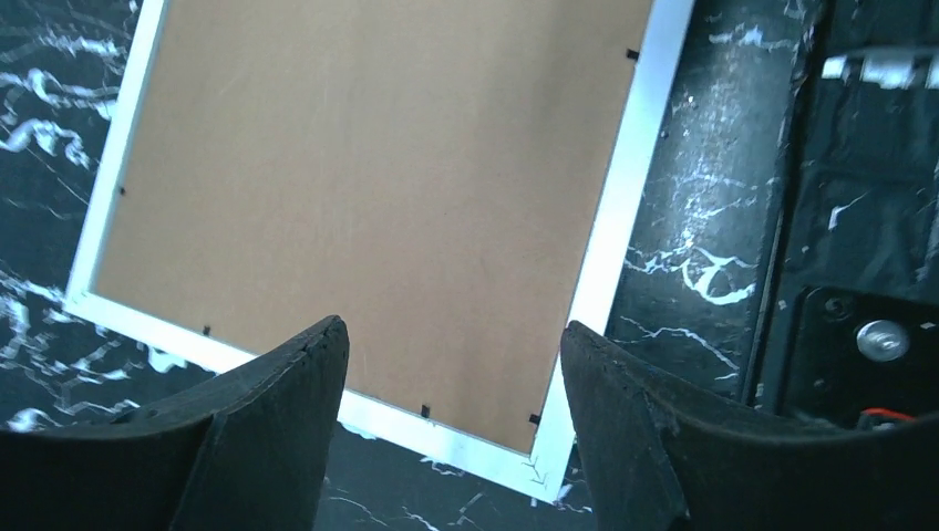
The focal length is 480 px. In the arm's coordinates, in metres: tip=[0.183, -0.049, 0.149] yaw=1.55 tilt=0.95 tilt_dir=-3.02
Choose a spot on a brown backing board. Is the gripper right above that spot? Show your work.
Brown backing board: pixel (367, 163)
Where the gripper would land: (497, 315)
Offset right in the picture ≈ -0.078 m
Offset up in the picture ≈ 0.091 m
Picture right, in the arm's axes = (cos(yaw), sin(yaw)) = (cos(1.55), sin(1.55)) = (0.021, 1.000)
Picture up, in the arm's axes = (-sin(yaw), cos(yaw)) = (-1.000, 0.021)
Move = offset right * picture right + offset up * picture up = -0.078 * (0.021, 1.000) + 0.091 * (-1.000, 0.021) = (-0.093, -0.076) m
Goal = tip + move = (0.183, -0.049) + (-0.093, -0.076) = (0.090, -0.125) m
Length of the move = sqrt((-0.093)^2 + (-0.076)^2) = 0.120 m
Lined up (within 0.02 m)? 0.120 >= 0.02, so no
